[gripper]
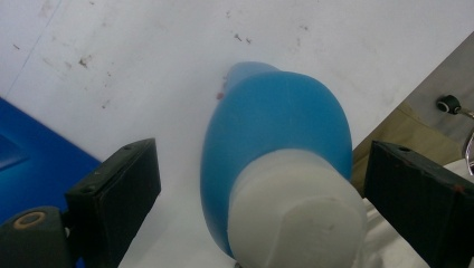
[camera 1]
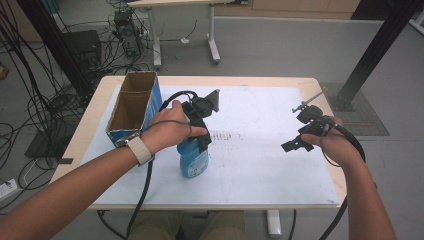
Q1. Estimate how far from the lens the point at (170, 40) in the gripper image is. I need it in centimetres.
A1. Somewhere near 21.3 cm.

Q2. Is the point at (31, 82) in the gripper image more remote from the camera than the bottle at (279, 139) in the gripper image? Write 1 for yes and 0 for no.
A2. 1

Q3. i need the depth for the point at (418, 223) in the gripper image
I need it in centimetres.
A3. I'd say 7.1 cm.

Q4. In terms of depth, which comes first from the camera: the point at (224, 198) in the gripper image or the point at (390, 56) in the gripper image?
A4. Should be the point at (224, 198) in the gripper image.

